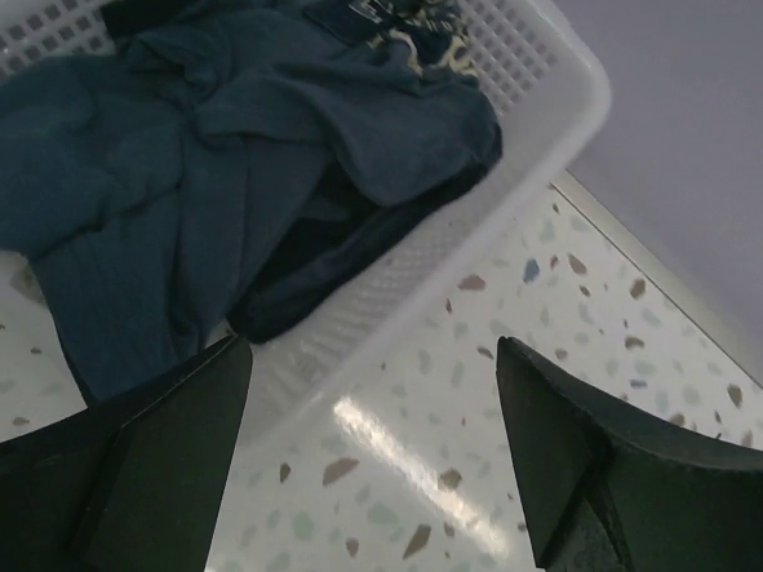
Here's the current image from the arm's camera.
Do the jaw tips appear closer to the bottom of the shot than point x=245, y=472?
No.
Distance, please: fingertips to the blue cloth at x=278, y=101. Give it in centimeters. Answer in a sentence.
Distance from the claw tips to the blue cloth at x=278, y=101 is estimated at 20.1 centimeters.
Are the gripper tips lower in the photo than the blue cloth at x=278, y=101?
Yes.
